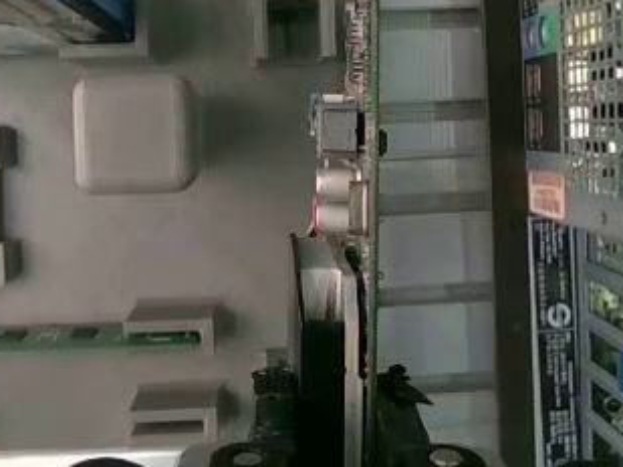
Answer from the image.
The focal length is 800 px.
(1) How much distance separates the camera from the gpu at [341, 266]?
Solution: 15 cm.
(2) How far is it from point [21, 413] over to the gpu at [341, 266]?
Solution: 24 cm.
(3) Please tell me the depth of point [496, 75] as seen from the camera.
Solution: 32 cm.
(4) Give me the range from the camera to point [180, 55].
Solution: 33 cm.
(5) Is point [499, 339] more than 58 cm from where the picture was taken?
Solution: No.
(6) What's the depth to point [462, 117]?
Solution: 34 cm.
(7) What depth would a depth sensor at the camera report for point [244, 333]?
Solution: 34 cm.
(8) depth from camera for point [21, 413]
Solution: 34 cm.
